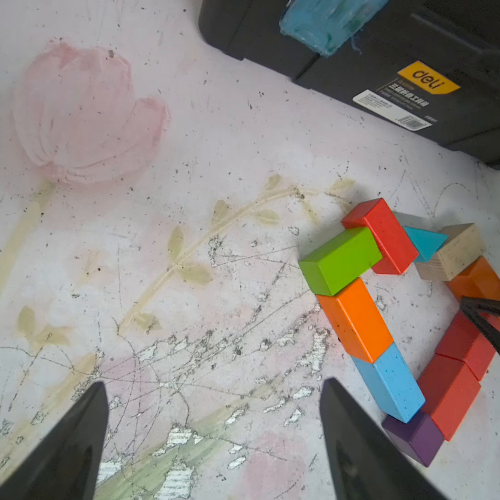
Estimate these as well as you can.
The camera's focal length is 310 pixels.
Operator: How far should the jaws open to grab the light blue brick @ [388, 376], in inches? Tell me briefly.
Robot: Measured across, the light blue brick @ [388, 376] comes to 1.4 inches.
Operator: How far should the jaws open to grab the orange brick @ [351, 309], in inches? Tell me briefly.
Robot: Measured across, the orange brick @ [351, 309] comes to 1.5 inches.
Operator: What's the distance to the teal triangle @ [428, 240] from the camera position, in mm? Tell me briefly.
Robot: Relative to the camera, the teal triangle @ [428, 240] sits at a depth of 283 millimetres.
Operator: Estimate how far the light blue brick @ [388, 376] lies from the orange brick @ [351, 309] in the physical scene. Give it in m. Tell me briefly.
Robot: The distance of the orange brick @ [351, 309] from the light blue brick @ [388, 376] is about 0.062 metres.
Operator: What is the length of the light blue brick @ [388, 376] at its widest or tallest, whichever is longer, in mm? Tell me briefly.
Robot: The true length of the light blue brick @ [388, 376], not its pixel size, is 55 millimetres.
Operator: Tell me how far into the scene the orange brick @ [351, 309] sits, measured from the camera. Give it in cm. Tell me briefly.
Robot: Measured from the camera, the orange brick @ [351, 309] is 25.1 centimetres away.
